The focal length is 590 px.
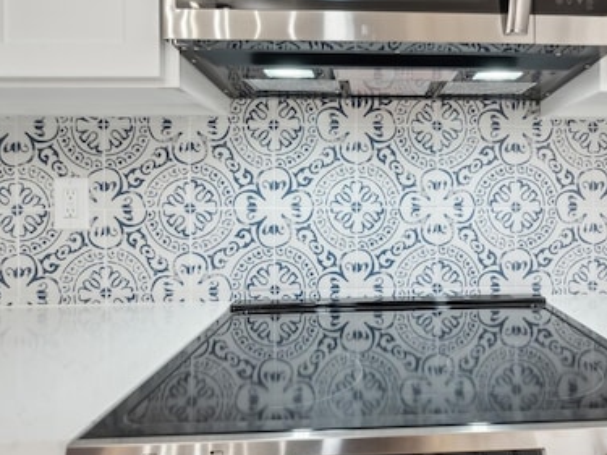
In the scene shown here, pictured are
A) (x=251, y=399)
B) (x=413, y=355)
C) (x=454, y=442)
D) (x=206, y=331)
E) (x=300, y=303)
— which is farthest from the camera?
(x=300, y=303)

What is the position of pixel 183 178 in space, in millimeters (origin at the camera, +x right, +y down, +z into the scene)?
(-268, -110, 1412)

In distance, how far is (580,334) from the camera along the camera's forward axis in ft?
3.24

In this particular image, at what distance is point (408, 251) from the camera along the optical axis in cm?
137

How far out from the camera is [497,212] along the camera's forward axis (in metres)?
1.35

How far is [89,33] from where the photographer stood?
1.08m

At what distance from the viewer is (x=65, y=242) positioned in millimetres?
1432

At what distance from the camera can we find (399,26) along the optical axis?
3.28ft

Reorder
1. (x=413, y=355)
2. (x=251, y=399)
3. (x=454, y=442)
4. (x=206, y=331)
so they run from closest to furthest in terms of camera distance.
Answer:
1. (x=454, y=442)
2. (x=251, y=399)
3. (x=413, y=355)
4. (x=206, y=331)

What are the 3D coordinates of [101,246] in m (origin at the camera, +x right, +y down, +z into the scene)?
(-0.45, 0.05, 1.43)

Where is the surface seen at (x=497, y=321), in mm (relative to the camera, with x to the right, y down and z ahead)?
(391, 189, 1138)

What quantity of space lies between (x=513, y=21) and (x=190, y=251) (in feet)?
2.81

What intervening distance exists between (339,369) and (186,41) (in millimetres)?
609

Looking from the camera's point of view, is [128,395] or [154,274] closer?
[128,395]

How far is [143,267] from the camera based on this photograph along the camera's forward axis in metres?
1.42

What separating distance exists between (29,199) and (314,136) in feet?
2.15

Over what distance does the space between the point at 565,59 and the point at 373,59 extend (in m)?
0.36

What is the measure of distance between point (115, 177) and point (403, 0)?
774 millimetres

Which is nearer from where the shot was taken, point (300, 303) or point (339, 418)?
point (339, 418)

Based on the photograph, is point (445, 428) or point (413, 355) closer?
point (445, 428)

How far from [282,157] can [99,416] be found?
2.60 feet

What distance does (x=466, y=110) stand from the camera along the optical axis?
53.5 inches

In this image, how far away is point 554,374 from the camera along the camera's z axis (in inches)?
30.4
